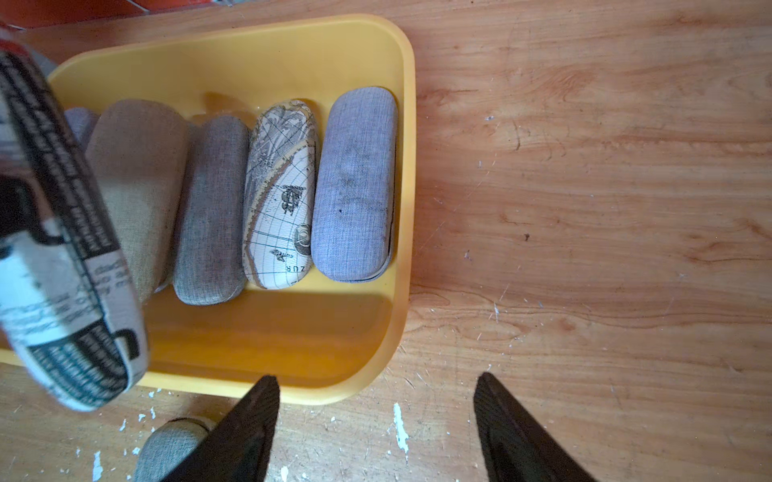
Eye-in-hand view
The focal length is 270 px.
Along the tool axis, the grey case at [352, 235] sits beyond the tool tip by 4.5 inches.
To center on the grey case at [352, 235], the arm must translate left.
